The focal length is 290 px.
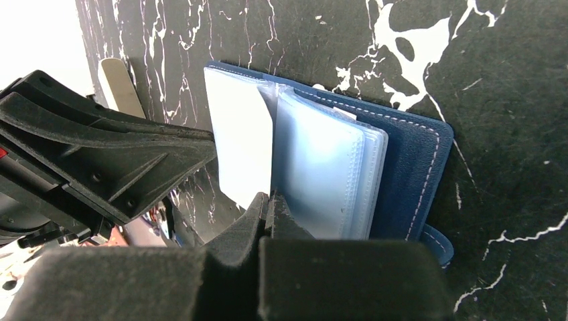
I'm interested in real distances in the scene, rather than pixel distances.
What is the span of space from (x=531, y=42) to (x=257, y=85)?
0.109 m

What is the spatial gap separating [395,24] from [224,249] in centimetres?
9.3

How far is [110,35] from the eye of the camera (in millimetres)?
377

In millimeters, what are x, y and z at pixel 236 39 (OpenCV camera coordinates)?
(-29, -75, 174)

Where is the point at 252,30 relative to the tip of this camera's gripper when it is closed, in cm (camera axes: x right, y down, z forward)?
(-1.0, -9.1, 1.1)

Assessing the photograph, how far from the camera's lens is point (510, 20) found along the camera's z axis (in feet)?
0.256

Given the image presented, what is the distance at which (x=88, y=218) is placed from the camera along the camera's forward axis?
188 millimetres

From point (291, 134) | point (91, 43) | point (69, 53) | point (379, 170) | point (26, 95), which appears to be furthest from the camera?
point (69, 53)

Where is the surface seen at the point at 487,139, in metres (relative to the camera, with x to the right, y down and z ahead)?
(0.064, -0.008, 0.090)

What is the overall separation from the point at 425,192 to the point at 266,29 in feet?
0.366

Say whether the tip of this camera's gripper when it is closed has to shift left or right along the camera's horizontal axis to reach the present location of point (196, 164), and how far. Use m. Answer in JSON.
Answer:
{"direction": "left", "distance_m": 0.056}

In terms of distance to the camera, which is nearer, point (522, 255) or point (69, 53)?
point (522, 255)

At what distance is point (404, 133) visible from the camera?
104mm

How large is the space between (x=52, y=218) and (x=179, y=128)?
0.310 ft

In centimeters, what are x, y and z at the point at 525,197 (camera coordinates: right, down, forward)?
(7.3, 1.0, 8.7)

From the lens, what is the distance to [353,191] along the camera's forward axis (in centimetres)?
11.4

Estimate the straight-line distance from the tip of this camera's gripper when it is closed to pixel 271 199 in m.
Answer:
0.020

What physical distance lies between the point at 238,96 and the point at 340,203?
8.7cm

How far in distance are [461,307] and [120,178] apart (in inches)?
8.08

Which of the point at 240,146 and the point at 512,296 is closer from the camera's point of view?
the point at 512,296

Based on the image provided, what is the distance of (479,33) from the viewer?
8.4 cm

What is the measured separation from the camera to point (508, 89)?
3.25 inches

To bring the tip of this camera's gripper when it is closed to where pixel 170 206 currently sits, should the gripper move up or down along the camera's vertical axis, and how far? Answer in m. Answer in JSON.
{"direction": "down", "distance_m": 0.041}

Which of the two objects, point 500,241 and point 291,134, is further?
point 291,134

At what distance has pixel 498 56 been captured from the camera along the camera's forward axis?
0.082 metres

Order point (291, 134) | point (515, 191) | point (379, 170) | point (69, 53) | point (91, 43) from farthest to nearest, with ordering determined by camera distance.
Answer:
point (69, 53) > point (91, 43) > point (291, 134) > point (379, 170) > point (515, 191)

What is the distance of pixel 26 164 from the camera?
158 millimetres
